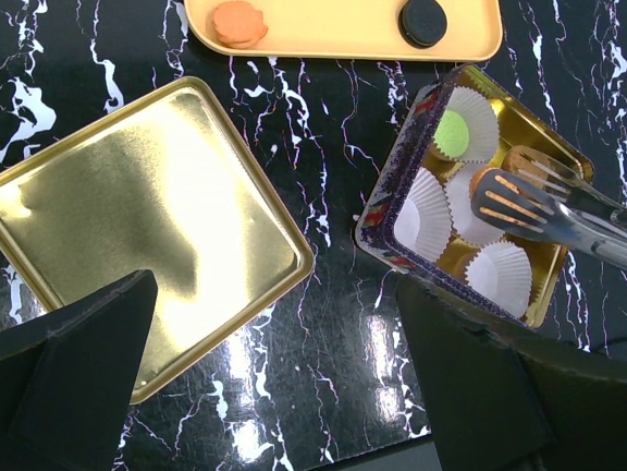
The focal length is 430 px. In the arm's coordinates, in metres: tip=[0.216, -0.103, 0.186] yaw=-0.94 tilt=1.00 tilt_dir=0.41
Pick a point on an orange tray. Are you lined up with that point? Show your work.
Orange tray: pixel (332, 13)
Where the gripper would land if lowered straight down: (202, 277)
Error right in the image ≈ 0.102 m
Error up in the image ≈ 0.226 m
Image right, in the arm's axes = (cos(yaw), sin(yaw)) = (cos(-0.94), sin(-0.94)) = (0.590, -0.808)
Image up, in the arm's axes = (-sin(yaw), cos(yaw)) = (0.808, 0.590)
Move = error right × image right + error up × image up = 0.102 × (0.590, -0.808) + 0.226 × (0.808, 0.590) = (0.243, 0.051) m
Target = tip + move = (0.216, -0.103) + (0.243, 0.051) = (0.459, -0.052) m
Distance to move = √(0.243² + 0.051²) = 0.248 m
Lined up (within 0.02 m)? 0.248 ≥ 0.02, so no
